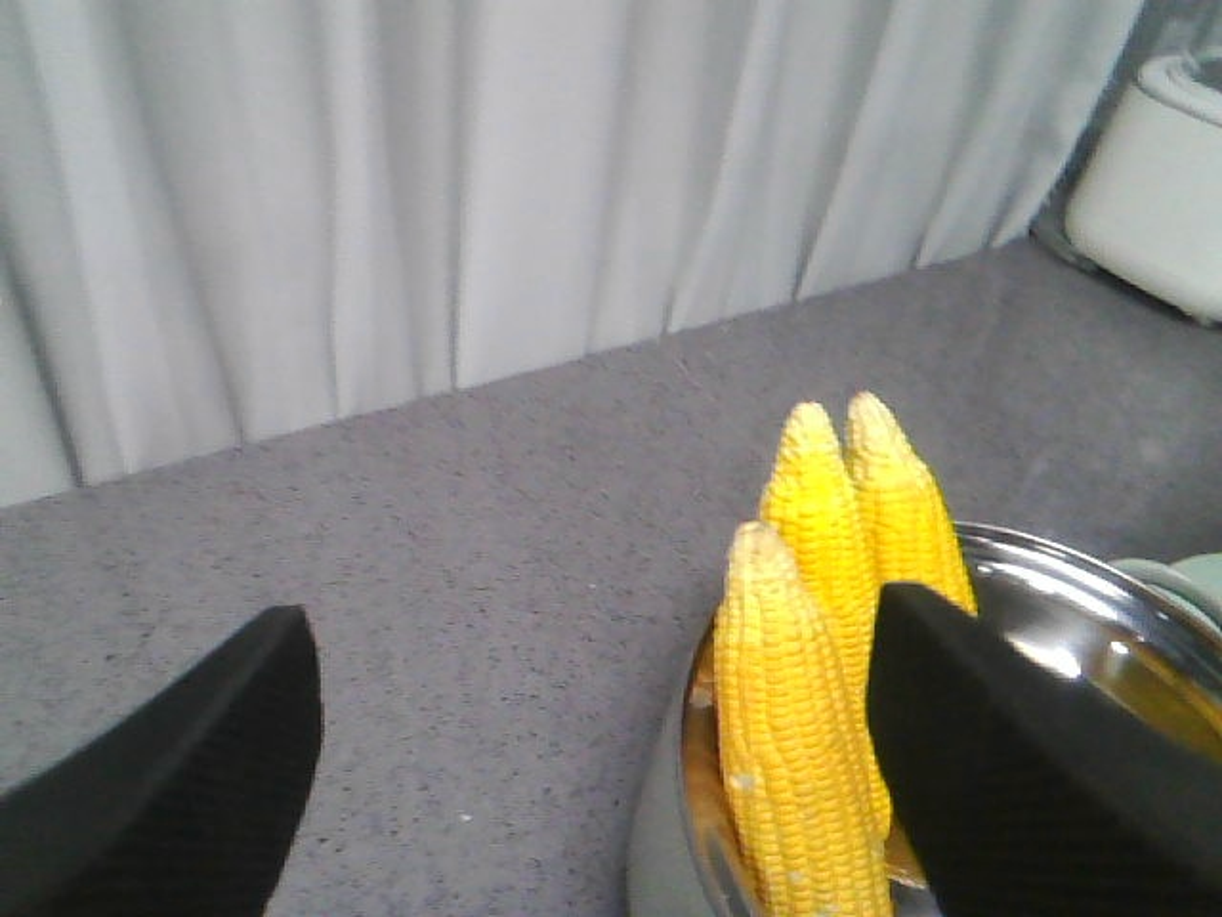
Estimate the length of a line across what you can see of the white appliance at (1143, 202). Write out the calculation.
Physical size ≈ 17.8 cm
Endpoints: (1143, 67), (1143, 287)
Apparent size = 287 − 67 = 220 px
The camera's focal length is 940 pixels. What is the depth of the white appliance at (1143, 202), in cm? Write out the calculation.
Depth = focal length × physical size ÷ apparent size = 940 × 17.8 ÷ 220 = 76.1 cm
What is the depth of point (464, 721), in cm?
48.1
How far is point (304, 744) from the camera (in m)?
0.105
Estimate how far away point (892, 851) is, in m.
0.344
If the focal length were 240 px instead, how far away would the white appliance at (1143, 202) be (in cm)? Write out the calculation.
Depth = focal length × physical size ÷ apparent size = 240 × 17.8 ÷ 220 = 19.4 cm
